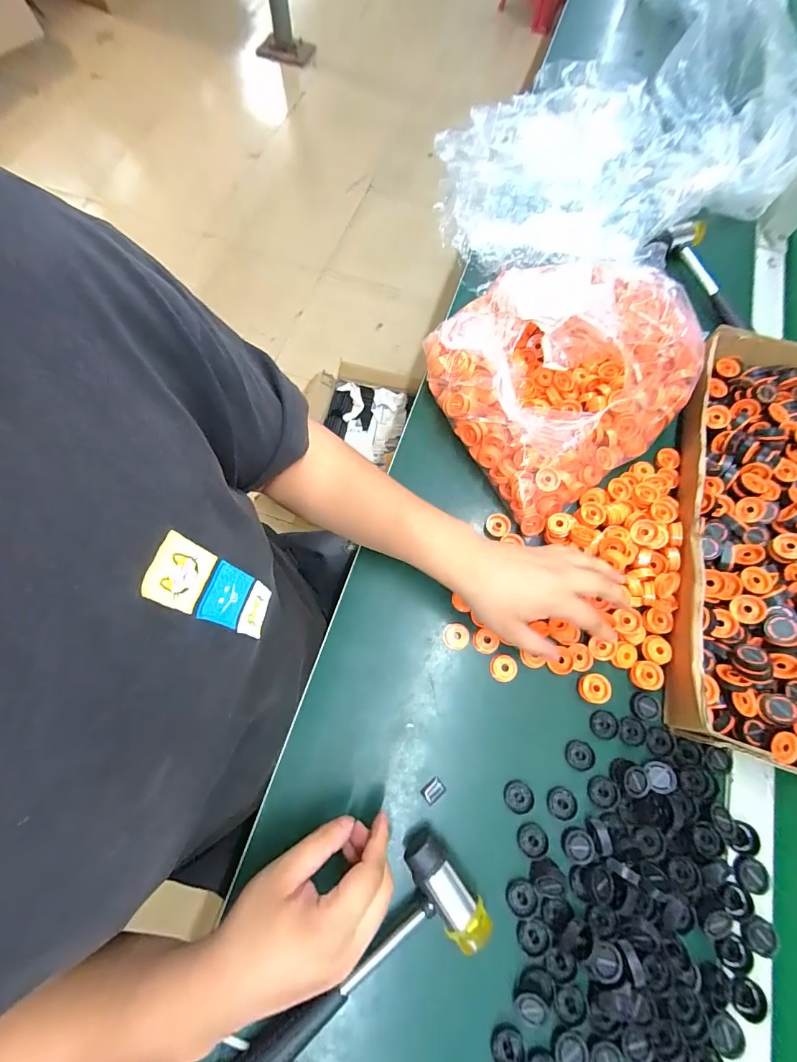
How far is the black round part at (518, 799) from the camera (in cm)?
37.0
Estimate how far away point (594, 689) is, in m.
0.39
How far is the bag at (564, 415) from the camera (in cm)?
43.7
